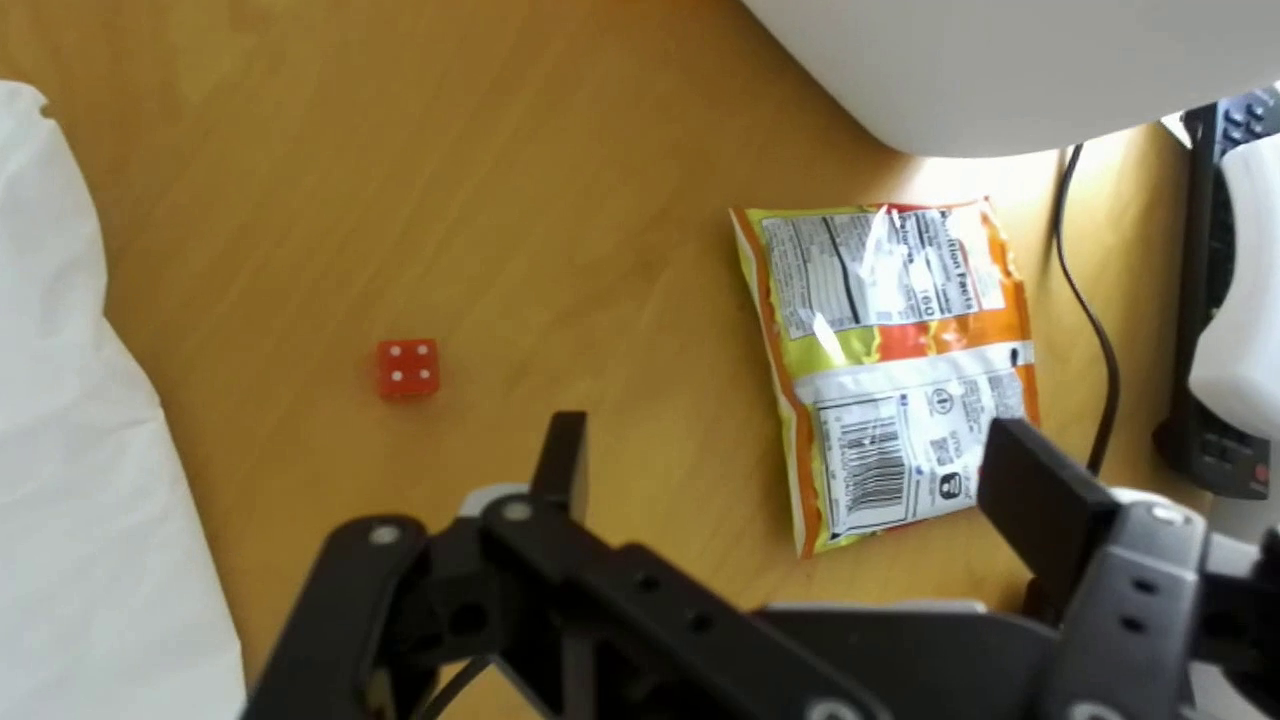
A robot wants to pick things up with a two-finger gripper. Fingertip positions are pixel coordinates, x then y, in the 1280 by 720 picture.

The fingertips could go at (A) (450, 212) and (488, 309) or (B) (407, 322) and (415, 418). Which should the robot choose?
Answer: B

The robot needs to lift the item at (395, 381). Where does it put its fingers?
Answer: [[405, 311], [407, 432]]

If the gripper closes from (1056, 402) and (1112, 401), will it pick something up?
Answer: Yes

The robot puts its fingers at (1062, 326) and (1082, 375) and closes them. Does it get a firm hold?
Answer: No

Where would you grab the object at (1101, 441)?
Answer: [[1053, 364], [1094, 358]]

